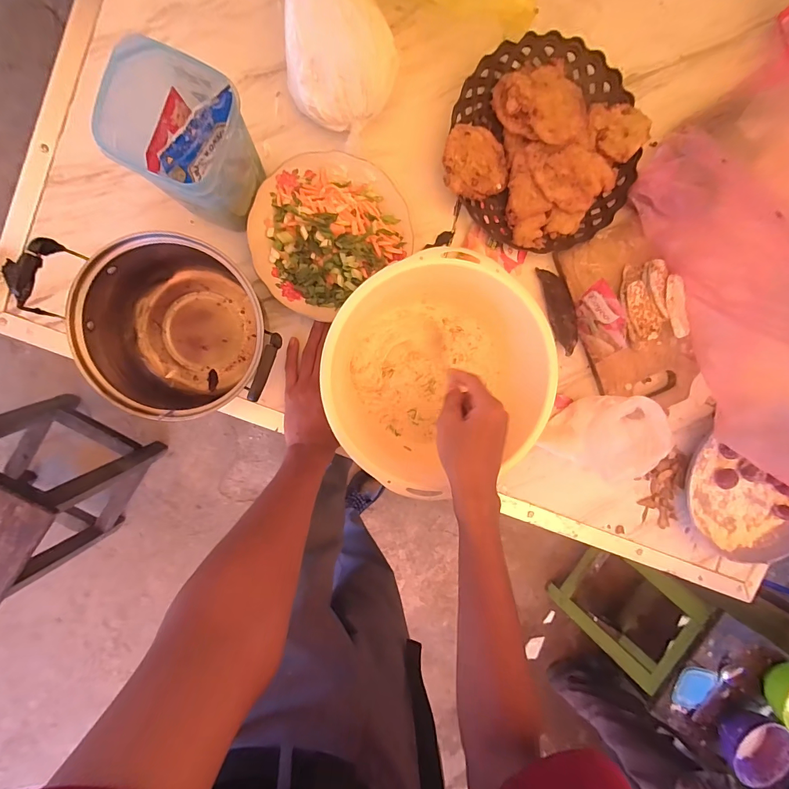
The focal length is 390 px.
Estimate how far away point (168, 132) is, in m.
0.31
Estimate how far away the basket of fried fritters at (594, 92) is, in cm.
45.1
